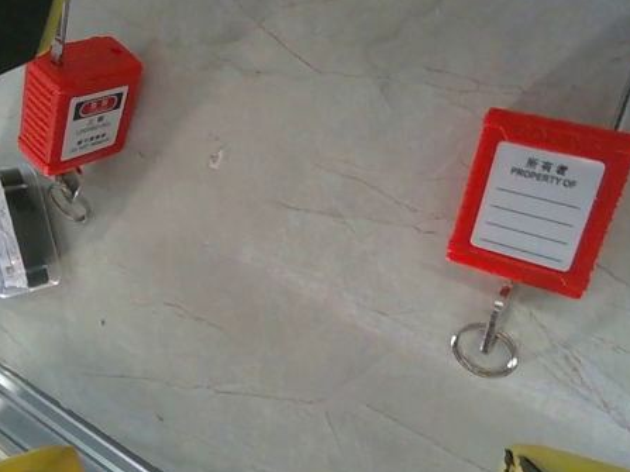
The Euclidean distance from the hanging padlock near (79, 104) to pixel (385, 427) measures 17 centimeters.
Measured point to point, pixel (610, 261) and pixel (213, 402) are 17 centimeters apart.
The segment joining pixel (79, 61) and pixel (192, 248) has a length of 8 centimeters.
